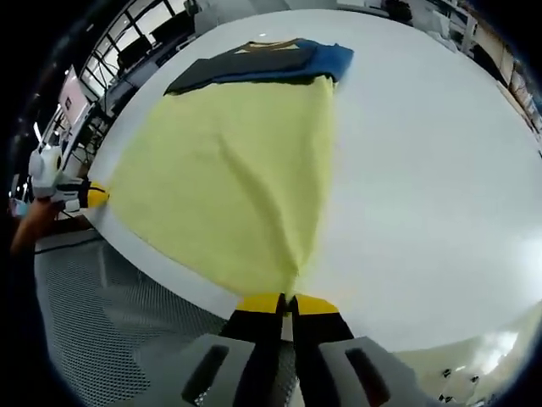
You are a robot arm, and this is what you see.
(1) Distance from camera to the spot at pixel [340, 143]: does it exceed 3.2 inches?
Options: Yes | No
Solution: Yes
(2) please estimate depth for the spot at pixel [242, 90]
Options: 7.8 inches | 2.9 inches | 4.7 inches | 12.9 inches
Solution: 7.8 inches
(3) How far does the spot at pixel [157, 211] lie from the point of view of this shot?
Options: 4.1 inches | 6.5 inches
Solution: 6.5 inches
(4) What's the range from the camera to the spot at pixel [195, 69]?
Options: 10.1 inches | 15.0 inches
Solution: 10.1 inches
